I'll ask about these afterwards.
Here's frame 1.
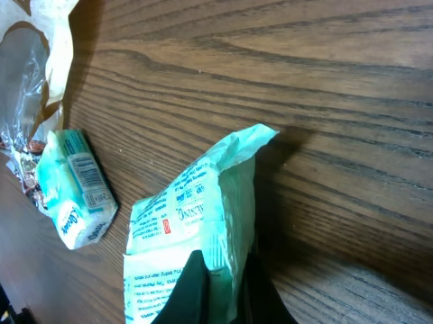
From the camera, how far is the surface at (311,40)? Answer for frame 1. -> Roughly 9.6cm from the viewpoint.
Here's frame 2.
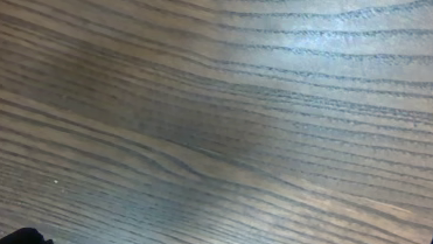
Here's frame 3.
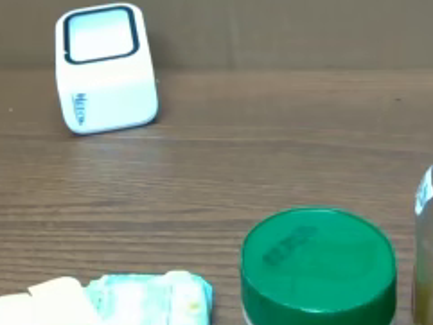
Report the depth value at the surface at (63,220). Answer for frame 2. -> I'd estimate 22.6cm.
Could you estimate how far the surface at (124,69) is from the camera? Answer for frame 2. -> I'd estimate 20.7cm.
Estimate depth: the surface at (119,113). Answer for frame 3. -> About 53.5cm.
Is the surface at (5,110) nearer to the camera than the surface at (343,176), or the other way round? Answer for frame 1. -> The surface at (343,176) is nearer.
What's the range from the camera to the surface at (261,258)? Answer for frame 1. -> Roughly 12.3cm.
